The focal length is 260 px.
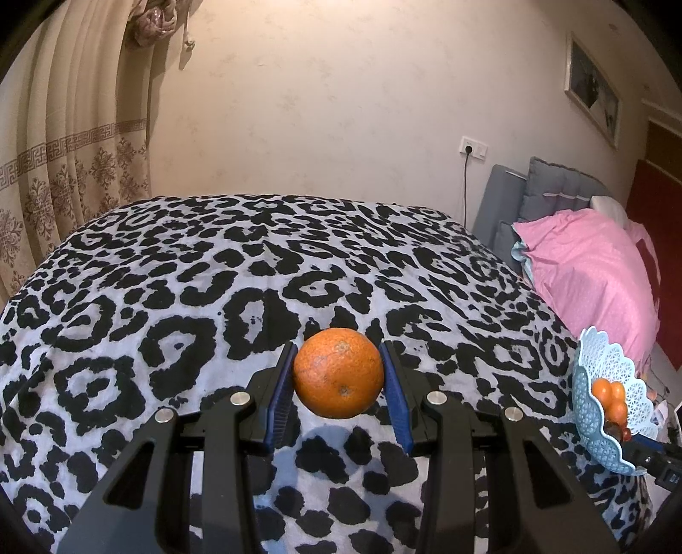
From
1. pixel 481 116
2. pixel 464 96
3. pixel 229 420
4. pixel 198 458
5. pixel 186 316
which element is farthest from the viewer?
pixel 481 116

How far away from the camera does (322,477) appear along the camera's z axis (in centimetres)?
13.0

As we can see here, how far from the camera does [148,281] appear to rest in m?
0.222

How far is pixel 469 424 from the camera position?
61 millimetres

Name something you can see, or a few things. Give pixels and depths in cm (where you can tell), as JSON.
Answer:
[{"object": "leopard-print bedspread", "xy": [255, 272], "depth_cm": 26.6}, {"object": "pink pillow", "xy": [592, 264]}]

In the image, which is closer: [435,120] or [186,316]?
[186,316]

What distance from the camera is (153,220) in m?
0.325

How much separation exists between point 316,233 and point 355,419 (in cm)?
26.3

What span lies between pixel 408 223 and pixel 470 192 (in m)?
1.037

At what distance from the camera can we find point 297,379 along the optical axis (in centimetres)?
10.1

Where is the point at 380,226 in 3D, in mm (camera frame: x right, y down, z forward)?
(71, -92, 430)

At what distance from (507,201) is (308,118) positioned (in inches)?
42.93

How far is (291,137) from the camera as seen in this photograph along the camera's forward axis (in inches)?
37.91

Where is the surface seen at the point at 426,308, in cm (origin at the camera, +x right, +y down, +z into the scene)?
(9.5, 2.9, 27.4)

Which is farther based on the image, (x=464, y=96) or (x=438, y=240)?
(x=464, y=96)

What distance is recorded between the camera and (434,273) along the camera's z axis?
0.333 meters

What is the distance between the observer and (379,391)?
0.329ft

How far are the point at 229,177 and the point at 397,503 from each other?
3.869ft
